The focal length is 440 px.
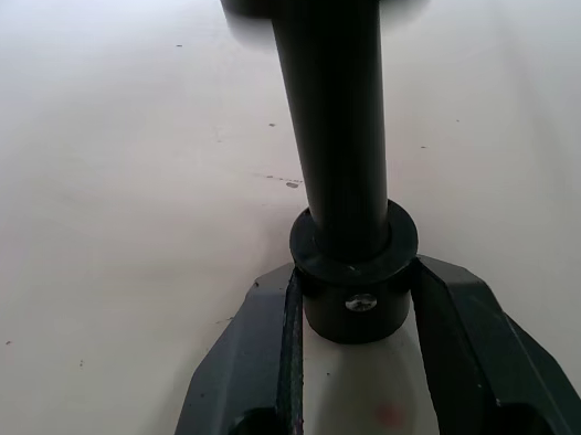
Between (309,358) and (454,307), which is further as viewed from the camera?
(309,358)

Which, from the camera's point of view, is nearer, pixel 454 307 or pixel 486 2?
pixel 454 307

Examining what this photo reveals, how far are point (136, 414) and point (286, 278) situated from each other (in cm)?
4.7

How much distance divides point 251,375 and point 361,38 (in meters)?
0.050

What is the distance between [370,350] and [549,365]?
0.046 m

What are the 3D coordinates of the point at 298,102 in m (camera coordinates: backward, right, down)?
(-0.068, 0.001, -0.018)

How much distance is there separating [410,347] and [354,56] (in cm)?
6.9

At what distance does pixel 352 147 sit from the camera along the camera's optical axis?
70mm

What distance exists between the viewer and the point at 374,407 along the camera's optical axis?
0.093 meters

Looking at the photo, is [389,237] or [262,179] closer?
[389,237]

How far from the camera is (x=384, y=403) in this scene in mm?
94

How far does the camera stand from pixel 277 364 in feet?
0.206

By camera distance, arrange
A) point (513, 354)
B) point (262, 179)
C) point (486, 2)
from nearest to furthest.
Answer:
point (513, 354) → point (262, 179) → point (486, 2)

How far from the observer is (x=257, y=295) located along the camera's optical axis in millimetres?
78

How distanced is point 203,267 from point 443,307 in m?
0.070

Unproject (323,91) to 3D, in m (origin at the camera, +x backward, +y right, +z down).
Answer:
(-0.064, 0.005, -0.018)

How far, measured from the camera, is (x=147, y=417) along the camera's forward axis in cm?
9.6

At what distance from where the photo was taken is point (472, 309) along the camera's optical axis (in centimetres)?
6.9

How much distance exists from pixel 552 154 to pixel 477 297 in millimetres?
105

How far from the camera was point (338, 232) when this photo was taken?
3.30 inches

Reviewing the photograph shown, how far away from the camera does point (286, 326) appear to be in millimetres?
70

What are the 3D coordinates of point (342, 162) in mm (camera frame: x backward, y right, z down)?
(-72, 9, -9)

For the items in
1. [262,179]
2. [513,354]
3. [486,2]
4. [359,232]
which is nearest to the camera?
[513,354]
